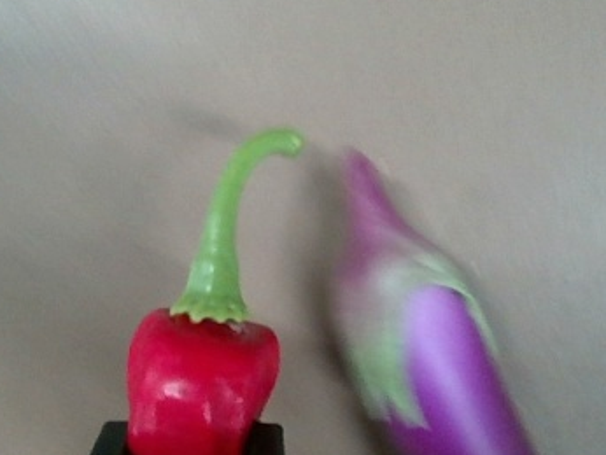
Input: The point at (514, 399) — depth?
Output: Approximately 8.3 inches.
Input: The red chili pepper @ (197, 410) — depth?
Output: Approximately 5.4 inches.
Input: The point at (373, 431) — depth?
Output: Approximately 8.4 inches.
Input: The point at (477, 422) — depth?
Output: Approximately 7.7 inches.
